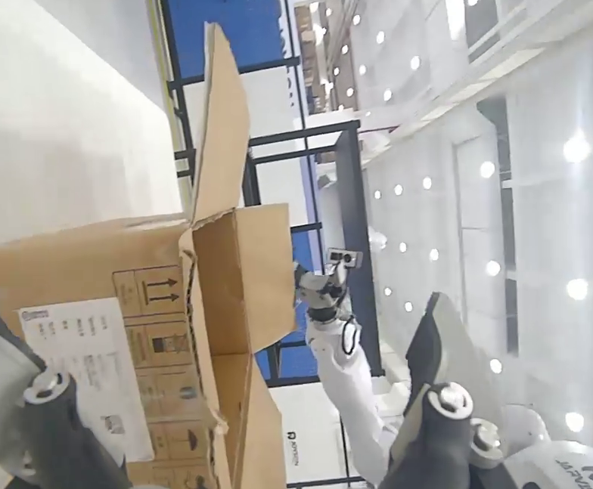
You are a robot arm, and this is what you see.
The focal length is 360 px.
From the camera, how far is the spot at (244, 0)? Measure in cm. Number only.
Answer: 305.8
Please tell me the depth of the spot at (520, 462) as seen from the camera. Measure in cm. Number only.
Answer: 51.2
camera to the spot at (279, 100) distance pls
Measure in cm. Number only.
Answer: 313.1
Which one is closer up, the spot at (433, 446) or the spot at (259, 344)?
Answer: spot at (433, 446)
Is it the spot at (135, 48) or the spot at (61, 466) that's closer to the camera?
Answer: spot at (61, 466)
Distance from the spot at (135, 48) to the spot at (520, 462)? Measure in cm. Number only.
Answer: 290.4
